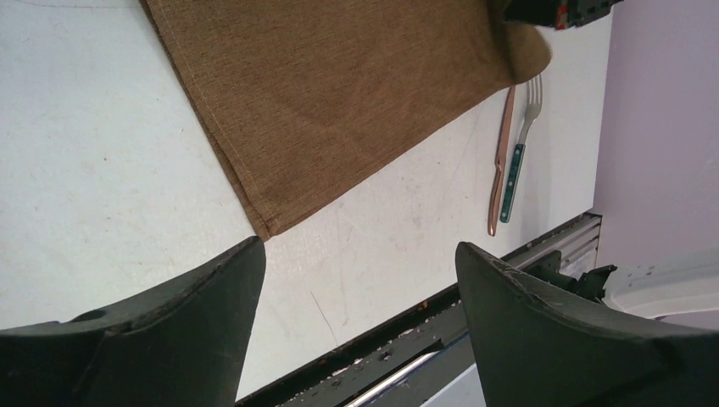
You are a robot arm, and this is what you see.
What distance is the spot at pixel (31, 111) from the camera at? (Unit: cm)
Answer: ~20.0 cm
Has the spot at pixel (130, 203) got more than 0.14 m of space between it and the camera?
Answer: Yes
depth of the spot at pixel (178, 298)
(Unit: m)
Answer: ~0.085 m
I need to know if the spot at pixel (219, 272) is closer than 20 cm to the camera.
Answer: Yes
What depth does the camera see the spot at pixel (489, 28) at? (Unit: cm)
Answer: ~43.4 cm
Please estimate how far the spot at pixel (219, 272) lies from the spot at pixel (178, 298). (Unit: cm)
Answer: ~2.0 cm
